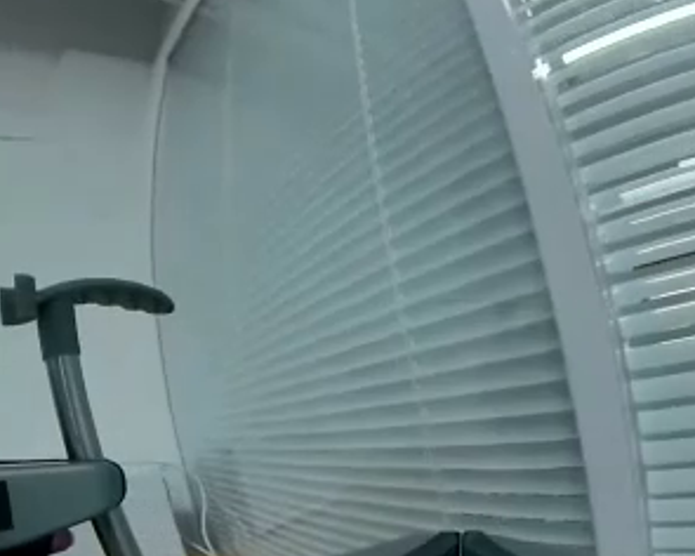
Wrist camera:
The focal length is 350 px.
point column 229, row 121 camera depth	66.9 cm
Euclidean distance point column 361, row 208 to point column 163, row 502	67.8 cm
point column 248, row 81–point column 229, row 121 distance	7.7 cm
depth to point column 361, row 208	36.2 cm
